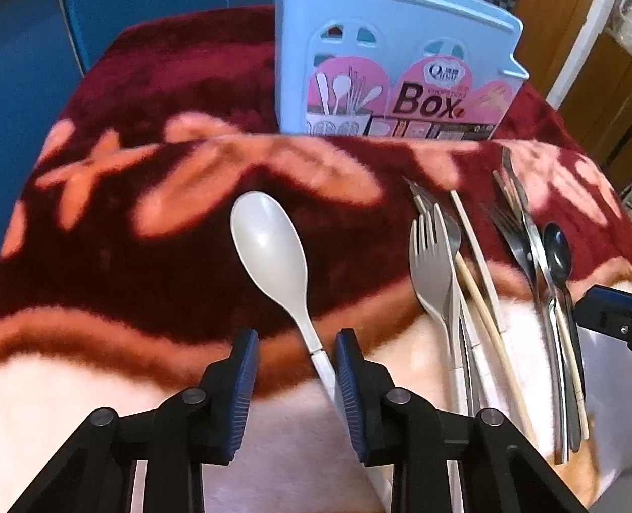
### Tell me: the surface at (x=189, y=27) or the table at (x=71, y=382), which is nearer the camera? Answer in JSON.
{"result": "table at (x=71, y=382)"}

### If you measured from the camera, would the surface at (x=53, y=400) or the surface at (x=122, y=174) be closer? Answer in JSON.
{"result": "surface at (x=53, y=400)"}

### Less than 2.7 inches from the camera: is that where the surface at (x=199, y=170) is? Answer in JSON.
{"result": false}

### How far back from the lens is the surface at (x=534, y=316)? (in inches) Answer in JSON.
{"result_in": 6}

